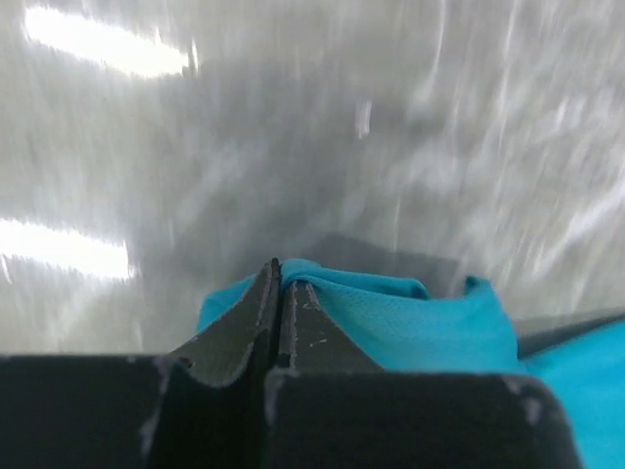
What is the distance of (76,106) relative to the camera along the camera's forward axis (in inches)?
6.88

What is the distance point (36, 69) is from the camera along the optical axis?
0.553 ft

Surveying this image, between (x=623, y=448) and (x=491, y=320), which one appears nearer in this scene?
(x=491, y=320)

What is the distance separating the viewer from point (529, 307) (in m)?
0.247

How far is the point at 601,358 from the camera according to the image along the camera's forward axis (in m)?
0.259

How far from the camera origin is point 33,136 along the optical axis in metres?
0.174

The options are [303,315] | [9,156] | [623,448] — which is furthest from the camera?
[623,448]

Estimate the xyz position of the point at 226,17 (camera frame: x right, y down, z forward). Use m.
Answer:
(-0.032, -0.082, 0.178)

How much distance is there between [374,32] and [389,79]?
0.020 meters

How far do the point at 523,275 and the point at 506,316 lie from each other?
0.023 meters

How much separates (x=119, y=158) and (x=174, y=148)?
2.1 cm

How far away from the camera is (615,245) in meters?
0.249

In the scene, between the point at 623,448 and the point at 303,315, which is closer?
the point at 303,315

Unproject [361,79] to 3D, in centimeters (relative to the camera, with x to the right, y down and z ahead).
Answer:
(2.0, -6.4, 19.6)

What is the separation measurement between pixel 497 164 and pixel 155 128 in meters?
0.150

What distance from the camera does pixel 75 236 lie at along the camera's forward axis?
18.7 centimetres

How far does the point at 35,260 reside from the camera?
0.610 feet

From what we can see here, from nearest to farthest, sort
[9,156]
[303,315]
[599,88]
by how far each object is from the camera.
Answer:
[303,315] → [9,156] → [599,88]

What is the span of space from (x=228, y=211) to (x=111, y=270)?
53mm

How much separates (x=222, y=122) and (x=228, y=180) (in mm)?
23

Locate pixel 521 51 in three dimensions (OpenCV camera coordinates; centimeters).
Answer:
(9.2, -8.1, 20.9)

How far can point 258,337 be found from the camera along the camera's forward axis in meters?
0.089
